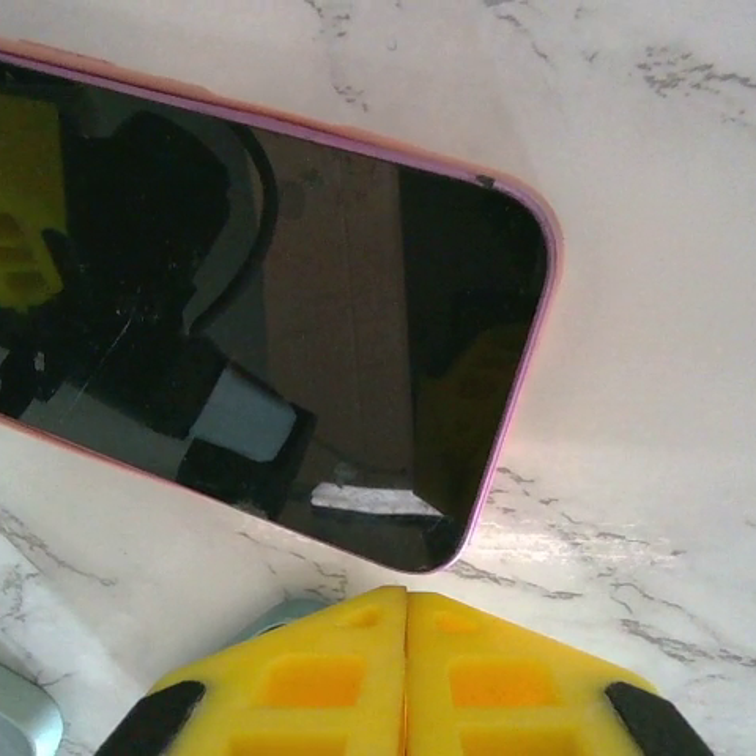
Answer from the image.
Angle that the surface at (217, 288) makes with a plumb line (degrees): 87
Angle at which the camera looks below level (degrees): 67
